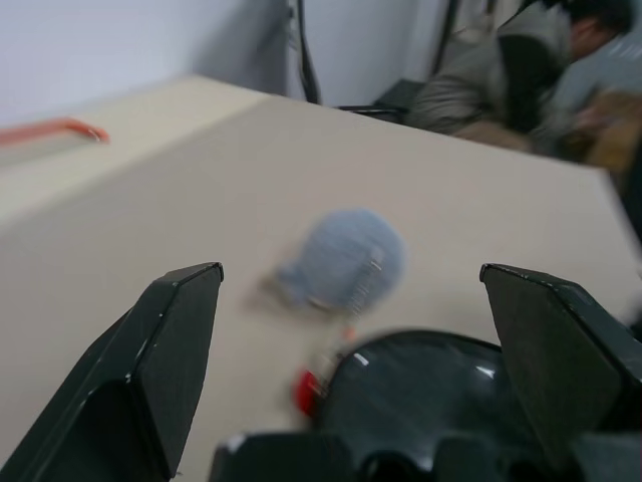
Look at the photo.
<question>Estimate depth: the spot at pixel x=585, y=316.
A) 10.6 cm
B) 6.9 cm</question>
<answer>B)</answer>
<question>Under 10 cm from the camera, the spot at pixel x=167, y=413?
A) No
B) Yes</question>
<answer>B)</answer>
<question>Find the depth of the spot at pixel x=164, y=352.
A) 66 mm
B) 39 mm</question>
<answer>A)</answer>
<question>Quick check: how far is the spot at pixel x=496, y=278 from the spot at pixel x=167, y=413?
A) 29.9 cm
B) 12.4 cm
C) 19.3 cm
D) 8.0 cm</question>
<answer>D)</answer>
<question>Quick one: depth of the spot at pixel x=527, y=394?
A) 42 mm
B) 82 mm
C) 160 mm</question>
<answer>B)</answer>
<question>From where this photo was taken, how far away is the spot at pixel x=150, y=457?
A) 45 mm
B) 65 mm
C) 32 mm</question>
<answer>B)</answer>
